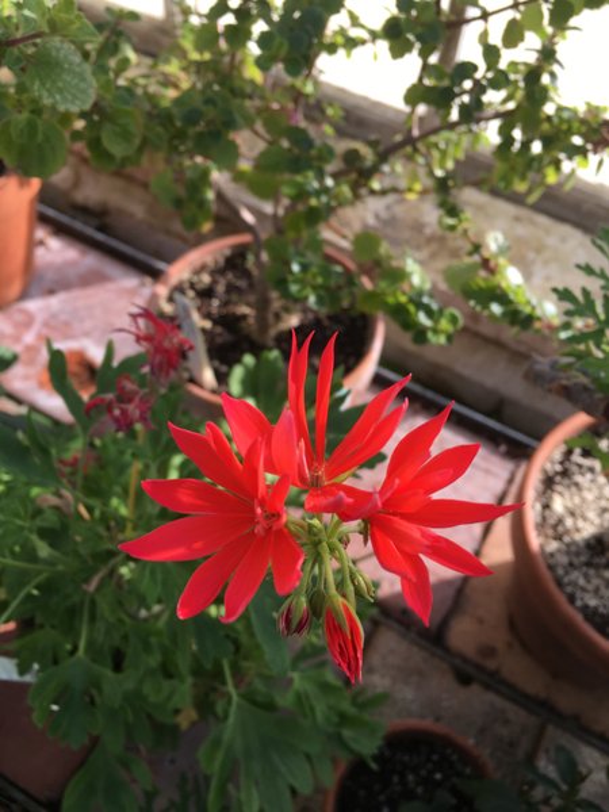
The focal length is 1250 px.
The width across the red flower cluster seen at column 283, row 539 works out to 0.104 m.
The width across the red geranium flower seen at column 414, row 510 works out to 0.051 m.
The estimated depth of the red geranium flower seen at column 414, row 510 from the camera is 0.328 m.
